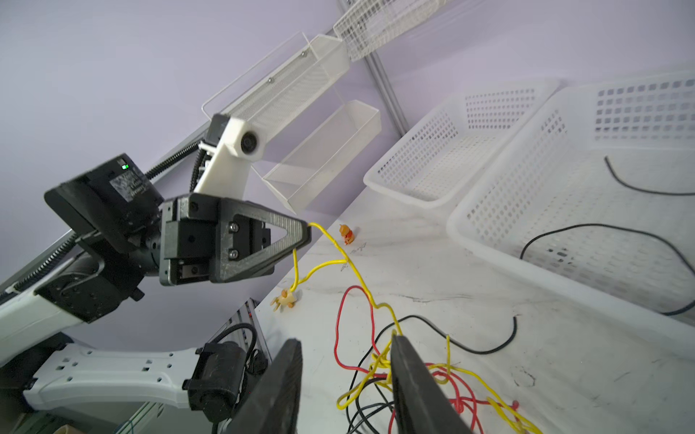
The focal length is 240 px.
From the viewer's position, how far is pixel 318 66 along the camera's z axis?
53.7 cm

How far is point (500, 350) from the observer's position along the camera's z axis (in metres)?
0.31

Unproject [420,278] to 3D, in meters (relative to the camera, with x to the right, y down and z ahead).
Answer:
(0.141, 0.116, 0.443)

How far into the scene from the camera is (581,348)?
0.878 feet

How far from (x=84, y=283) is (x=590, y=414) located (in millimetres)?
497

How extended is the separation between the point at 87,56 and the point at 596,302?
830mm

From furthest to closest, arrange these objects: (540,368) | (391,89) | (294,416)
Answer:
(391,89)
(540,368)
(294,416)

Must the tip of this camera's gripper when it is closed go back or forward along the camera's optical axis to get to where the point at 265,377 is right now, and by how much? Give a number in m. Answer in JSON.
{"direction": "back", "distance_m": 0.022}

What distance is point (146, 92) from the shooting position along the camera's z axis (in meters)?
0.52

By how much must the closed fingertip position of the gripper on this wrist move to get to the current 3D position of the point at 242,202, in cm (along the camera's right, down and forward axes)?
(-8.4, -5.7, 11.2)

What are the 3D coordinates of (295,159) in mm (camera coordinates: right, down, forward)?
(-132, -132, 676)

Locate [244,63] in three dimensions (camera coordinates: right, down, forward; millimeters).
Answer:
(-240, -336, 596)

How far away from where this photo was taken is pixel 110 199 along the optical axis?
211 millimetres

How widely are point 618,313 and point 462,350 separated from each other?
177 mm

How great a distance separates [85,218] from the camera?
21.2 centimetres

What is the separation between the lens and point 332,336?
18.31 inches

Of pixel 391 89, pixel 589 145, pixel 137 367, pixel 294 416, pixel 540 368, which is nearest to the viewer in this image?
pixel 294 416

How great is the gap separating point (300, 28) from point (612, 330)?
79.4 centimetres

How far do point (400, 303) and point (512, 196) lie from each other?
24.5 cm

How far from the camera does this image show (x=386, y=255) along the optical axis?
20.91 inches

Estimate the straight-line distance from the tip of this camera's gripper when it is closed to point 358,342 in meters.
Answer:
0.37

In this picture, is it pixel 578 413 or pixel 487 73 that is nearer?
pixel 578 413

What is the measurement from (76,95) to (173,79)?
16.8 centimetres

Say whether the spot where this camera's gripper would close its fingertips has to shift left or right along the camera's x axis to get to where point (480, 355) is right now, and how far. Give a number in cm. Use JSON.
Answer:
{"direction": "right", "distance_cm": 17.8}

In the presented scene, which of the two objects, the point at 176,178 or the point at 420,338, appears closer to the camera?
the point at 420,338

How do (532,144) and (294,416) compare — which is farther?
(532,144)

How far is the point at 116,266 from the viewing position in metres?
0.24
